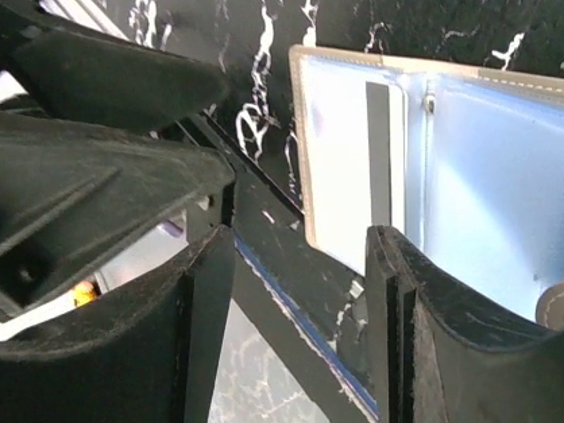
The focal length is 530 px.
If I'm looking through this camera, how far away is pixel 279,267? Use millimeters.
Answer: 334 millimeters.
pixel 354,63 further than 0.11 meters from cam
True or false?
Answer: true
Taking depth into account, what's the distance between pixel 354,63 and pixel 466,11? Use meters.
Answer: ~0.053 meters
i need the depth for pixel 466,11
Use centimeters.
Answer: It's about 16.5 centimeters away.
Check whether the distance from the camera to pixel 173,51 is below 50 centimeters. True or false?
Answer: true
